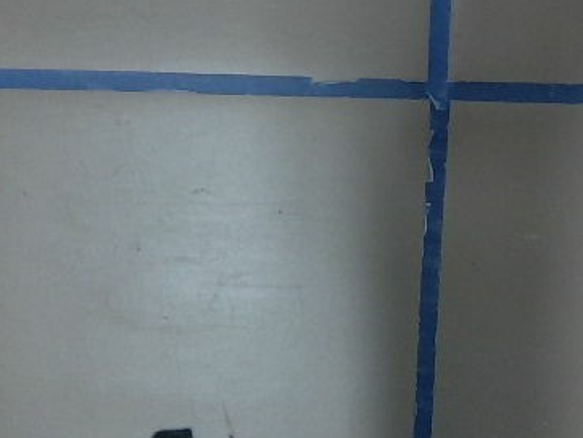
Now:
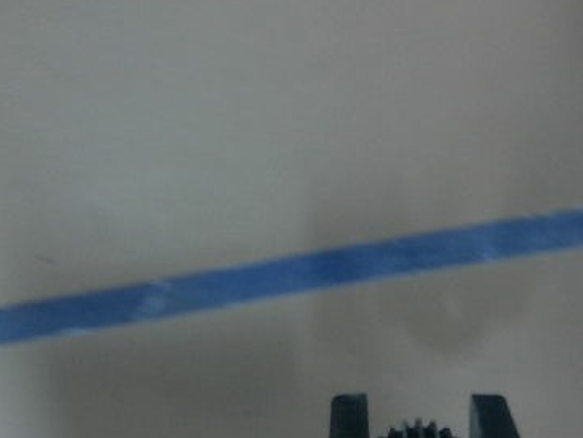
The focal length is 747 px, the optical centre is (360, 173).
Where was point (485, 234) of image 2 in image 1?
out of view
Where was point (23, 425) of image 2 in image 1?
[561, 148]
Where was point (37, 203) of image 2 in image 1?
out of view
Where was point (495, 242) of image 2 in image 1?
out of view
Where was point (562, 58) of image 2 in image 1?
out of view
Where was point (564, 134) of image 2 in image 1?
out of view
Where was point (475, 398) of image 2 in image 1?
on the gripper
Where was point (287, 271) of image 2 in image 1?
out of view
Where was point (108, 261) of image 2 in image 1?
out of view
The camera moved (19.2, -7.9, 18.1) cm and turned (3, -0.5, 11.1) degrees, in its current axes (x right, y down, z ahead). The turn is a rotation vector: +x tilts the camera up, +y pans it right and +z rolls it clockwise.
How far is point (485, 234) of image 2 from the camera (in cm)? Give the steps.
Match in image 1: out of view, so can't triangulate
Depth ≈ 19.1 cm
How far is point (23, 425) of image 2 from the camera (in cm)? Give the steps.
Match in image 1: (561, 148)
Lens distortion: small
Without the rotation = (561, 148) rotated by (-3, 0.5, -11.1) degrees = (563, 148)
Shift in x = 563 − 23 = 540 px
Pixels from centre = 563 − 360 = 203 px
Depth = (focal length × move right − pixels from centre × move ahead) ÷ shift = (747 × 19.2 − 203 × 18.1) ÷ 540 = (14342.4 − 3674.3) ÷ 540 = 10668.1 ÷ 540 = 19.8 cm
